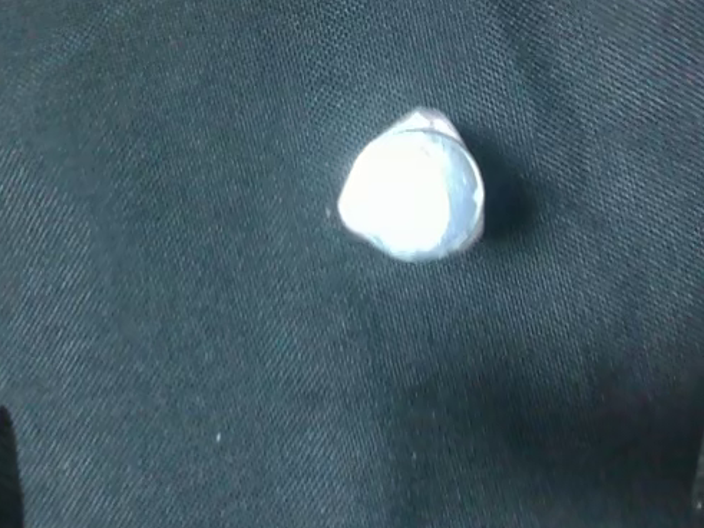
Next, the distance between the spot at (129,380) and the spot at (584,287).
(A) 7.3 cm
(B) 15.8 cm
B

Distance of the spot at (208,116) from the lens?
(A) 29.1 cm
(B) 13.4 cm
A

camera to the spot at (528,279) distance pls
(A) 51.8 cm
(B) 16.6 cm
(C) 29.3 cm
C

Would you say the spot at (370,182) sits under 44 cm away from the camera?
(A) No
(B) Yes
B

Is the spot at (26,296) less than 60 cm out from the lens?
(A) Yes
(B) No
A

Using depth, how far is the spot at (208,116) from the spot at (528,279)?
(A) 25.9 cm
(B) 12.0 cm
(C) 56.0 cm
B

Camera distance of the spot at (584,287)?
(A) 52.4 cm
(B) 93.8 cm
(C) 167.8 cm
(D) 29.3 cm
D

